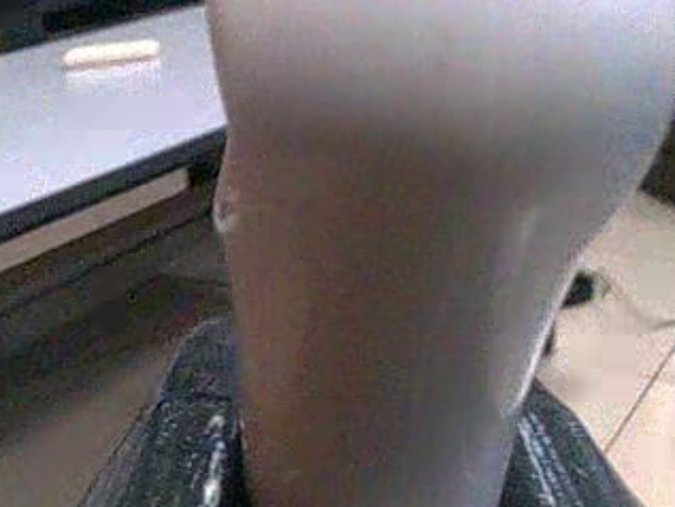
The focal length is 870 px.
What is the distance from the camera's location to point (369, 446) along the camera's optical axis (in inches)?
2.25

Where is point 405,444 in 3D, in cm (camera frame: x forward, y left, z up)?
(5.7, -0.4, -1.3)

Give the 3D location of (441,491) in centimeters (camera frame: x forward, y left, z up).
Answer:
(6.0, -0.7, -1.6)

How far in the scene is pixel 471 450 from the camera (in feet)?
0.193

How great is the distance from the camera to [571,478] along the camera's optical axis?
0.068 metres

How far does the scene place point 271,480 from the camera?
0.062m

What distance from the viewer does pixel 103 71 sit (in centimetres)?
99.2

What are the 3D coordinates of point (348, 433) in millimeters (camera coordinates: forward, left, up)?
(57, -1, -12)

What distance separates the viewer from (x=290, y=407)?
58mm

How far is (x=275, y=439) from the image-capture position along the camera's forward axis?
6.0 cm

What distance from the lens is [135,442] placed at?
0.071 meters

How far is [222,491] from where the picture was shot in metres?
0.064
